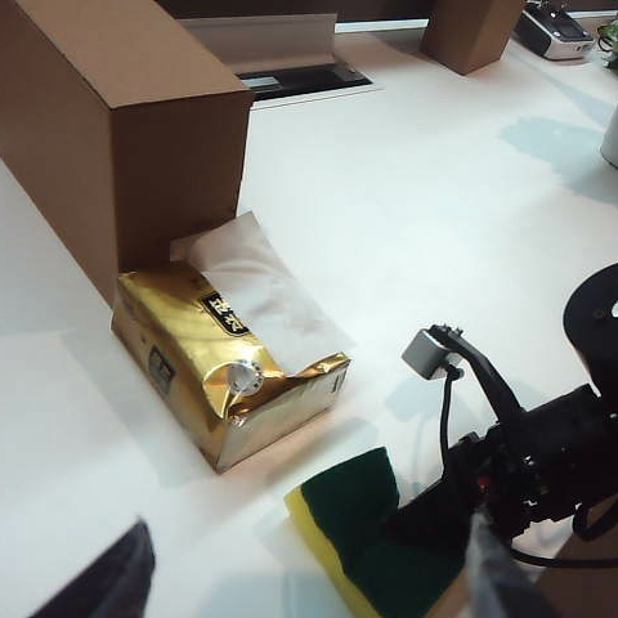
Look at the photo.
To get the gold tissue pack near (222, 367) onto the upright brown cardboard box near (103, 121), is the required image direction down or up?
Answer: up
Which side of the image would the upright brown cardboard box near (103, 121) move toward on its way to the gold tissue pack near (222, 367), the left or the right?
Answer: right
